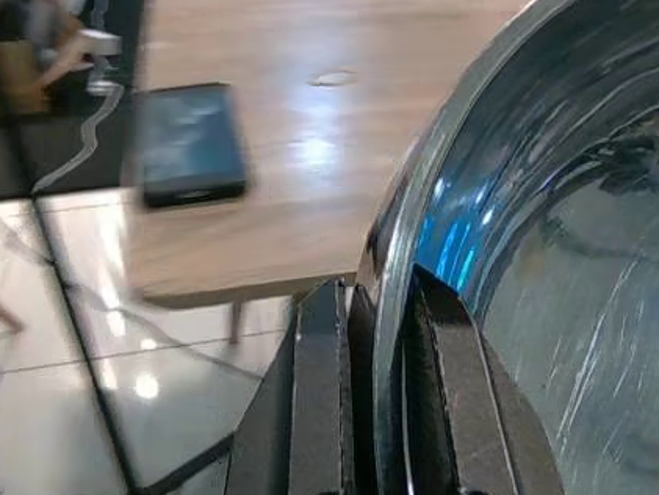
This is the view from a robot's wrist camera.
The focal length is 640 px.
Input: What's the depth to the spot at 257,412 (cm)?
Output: About 7.5 centimeters.
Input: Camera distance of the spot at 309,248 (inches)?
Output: About 14.1 inches.
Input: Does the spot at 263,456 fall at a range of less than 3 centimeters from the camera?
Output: No.
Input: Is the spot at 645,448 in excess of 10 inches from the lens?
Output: No.
